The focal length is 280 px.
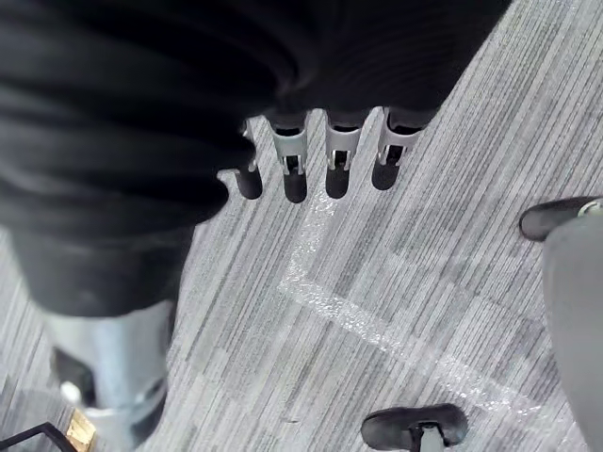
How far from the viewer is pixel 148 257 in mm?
56

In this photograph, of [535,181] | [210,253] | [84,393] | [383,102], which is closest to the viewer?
[84,393]

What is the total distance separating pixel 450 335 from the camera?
0.479m

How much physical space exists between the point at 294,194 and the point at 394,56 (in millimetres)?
122

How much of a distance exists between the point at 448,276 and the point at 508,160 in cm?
21.1

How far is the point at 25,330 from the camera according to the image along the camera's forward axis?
2.595 feet

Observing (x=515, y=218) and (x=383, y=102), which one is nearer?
(x=383, y=102)

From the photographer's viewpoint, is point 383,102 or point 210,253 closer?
point 383,102

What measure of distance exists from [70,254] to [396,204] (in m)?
0.512

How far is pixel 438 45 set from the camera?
0.064 metres

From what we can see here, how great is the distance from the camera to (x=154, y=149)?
0.167 ft

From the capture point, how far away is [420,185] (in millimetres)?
497

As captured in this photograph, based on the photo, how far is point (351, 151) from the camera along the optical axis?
0.150 metres

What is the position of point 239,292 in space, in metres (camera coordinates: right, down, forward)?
(-0.114, 0.115, 0.591)

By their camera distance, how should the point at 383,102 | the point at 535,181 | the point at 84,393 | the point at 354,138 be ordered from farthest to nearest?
1. the point at 535,181
2. the point at 354,138
3. the point at 383,102
4. the point at 84,393

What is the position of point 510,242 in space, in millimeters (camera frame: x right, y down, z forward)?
(348, 9, 457)

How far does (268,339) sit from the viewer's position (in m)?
0.568

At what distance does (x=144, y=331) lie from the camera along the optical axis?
0.061 meters

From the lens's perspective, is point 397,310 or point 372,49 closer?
point 372,49

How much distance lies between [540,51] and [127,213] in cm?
66.1

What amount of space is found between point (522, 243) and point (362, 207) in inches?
10.16

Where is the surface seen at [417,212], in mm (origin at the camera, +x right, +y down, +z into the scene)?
(216, -43, 497)
